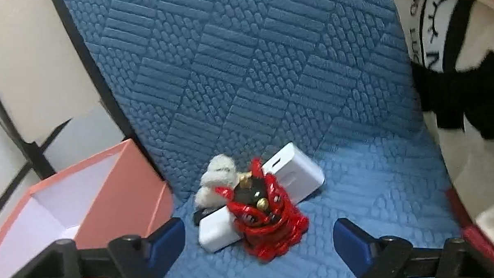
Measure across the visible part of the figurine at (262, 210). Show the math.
Physical span: about 5.8 cm
Edges: (237, 229), (286, 193)
Span in the image = sqrt((286 - 237)^2 + (229 - 193)^2) = 61 px
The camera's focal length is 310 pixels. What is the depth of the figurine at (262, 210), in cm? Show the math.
Depth = focal length * physical span / span in the image = 310 * 5.8 / 61 = 29.5 cm
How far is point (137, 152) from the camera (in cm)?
40.1
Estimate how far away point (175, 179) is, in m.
0.421
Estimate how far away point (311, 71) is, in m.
0.327
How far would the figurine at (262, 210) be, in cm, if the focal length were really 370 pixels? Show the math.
Depth = focal length * physical span / span in the image = 370 * 5.8 / 61 = 35.2 cm
